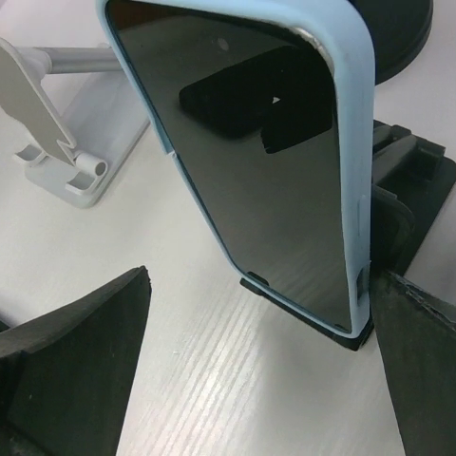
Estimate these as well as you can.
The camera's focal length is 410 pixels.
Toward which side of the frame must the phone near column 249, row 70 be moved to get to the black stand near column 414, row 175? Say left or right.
right
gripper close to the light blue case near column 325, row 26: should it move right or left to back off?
left
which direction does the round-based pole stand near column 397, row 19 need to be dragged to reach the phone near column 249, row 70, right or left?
left
